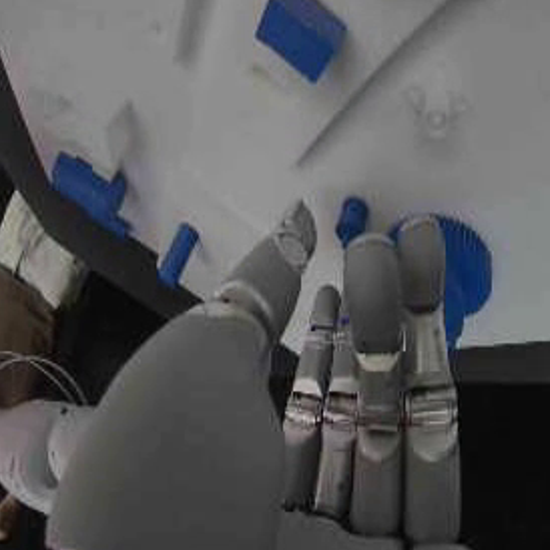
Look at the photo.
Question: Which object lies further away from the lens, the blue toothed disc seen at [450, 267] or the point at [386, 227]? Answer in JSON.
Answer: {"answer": "point at [386, 227]"}

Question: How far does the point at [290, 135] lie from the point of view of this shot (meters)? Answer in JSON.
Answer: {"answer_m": 0.118}

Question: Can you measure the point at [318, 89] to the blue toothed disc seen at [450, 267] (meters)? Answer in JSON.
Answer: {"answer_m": 0.086}

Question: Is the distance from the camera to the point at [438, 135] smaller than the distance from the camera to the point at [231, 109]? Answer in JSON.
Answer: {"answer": true}

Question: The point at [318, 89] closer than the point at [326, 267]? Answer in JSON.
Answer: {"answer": true}

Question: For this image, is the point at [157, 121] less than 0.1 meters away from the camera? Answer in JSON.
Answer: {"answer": false}

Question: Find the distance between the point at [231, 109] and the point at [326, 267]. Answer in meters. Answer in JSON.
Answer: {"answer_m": 0.105}

